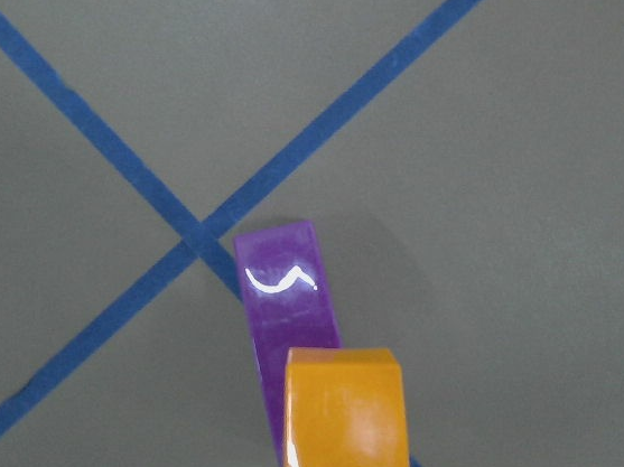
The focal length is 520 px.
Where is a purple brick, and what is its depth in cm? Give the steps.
Position in the image: (288, 297)
Edges: (255, 348), (337, 331)
Size in pixels = √((337 - 255)² + (348 - 331)²) = 84 px
True size ≈ 3.0 cm
Depth = focal length × true size / size in pixels = 520 × 3.0 / 84 = 18.6 cm
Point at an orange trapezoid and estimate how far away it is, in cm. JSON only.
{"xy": [342, 421], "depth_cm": 13.5}
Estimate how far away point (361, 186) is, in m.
0.214
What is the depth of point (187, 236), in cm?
21.2
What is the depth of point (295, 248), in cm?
18.8
